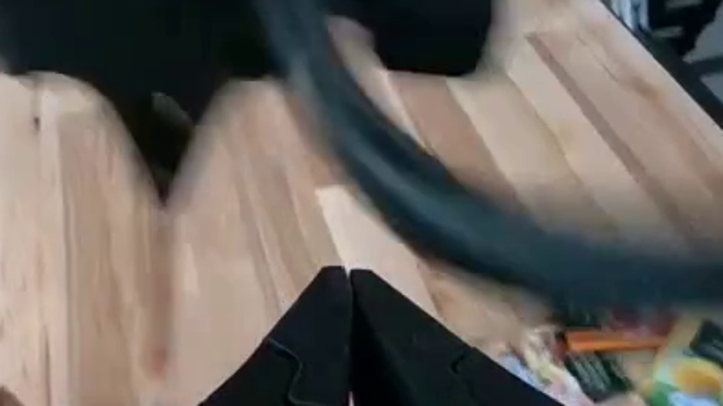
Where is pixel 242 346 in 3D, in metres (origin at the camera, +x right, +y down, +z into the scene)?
(-0.068, 0.080, 0.332)

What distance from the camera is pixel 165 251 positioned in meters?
0.36

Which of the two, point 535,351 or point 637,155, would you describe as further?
point 637,155

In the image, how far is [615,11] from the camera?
21.70 inches

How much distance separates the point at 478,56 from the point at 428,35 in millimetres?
15

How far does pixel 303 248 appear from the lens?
0.38 m

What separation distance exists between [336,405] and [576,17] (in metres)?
0.56

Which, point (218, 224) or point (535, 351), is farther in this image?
point (218, 224)

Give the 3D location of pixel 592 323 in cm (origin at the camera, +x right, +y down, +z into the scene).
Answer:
(13.1, 6.9, 35.6)

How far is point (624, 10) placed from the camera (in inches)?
21.40

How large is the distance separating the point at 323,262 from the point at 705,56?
2.05m

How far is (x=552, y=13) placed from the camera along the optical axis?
0.55 metres

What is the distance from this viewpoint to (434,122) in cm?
45.2

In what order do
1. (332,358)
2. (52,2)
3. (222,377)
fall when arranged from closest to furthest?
(332,358), (52,2), (222,377)

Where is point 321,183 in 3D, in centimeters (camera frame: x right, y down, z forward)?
(-2.8, -1.3, 40.8)

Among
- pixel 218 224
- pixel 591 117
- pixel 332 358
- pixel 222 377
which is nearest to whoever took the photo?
pixel 332 358

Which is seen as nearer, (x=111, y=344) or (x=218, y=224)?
(x=111, y=344)

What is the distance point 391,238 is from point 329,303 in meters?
0.30

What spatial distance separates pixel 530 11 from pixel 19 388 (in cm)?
49.2

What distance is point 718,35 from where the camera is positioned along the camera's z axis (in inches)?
82.09

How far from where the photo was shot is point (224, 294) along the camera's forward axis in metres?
0.35

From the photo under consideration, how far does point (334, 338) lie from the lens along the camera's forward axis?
0.252ft

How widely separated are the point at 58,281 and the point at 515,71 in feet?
1.23
